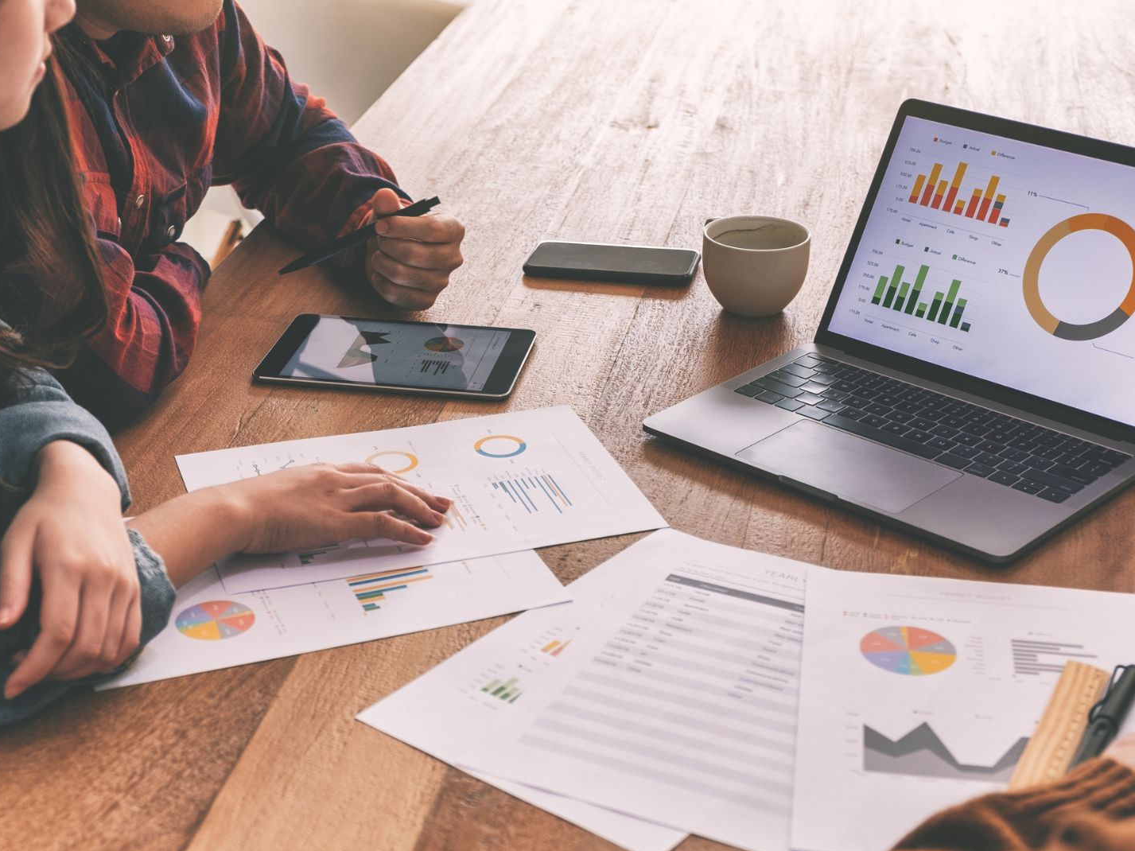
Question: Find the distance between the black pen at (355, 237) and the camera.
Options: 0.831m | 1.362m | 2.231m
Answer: 1.362m

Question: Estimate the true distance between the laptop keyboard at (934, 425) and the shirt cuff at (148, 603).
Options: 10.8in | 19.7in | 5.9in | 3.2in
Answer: 19.7in

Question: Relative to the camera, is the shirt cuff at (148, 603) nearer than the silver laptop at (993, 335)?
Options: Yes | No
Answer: Yes

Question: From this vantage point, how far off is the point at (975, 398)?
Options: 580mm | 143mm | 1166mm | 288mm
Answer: 1166mm

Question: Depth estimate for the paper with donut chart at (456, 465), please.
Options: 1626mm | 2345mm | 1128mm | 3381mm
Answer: 1128mm

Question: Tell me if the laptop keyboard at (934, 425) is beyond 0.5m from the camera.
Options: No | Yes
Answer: Yes

